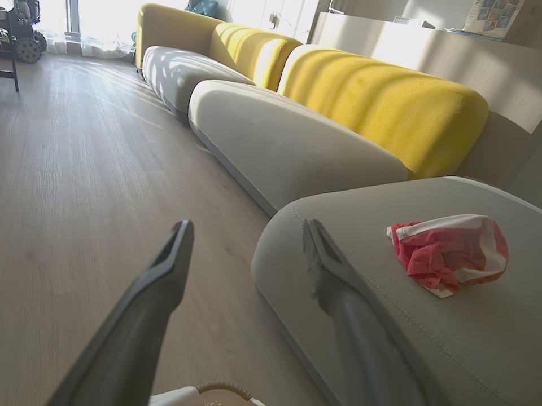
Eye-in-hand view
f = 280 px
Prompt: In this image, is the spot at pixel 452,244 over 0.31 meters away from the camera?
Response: Yes.

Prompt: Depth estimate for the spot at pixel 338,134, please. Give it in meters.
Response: Roughly 1.116 meters.

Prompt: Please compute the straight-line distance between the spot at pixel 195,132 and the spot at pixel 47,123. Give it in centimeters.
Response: Roughly 74.6 centimeters.

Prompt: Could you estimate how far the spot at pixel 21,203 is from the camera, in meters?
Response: Roughly 0.831 meters.

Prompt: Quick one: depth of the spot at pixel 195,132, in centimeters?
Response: Roughly 151.5 centimeters.

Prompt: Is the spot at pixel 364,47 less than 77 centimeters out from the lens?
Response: No.

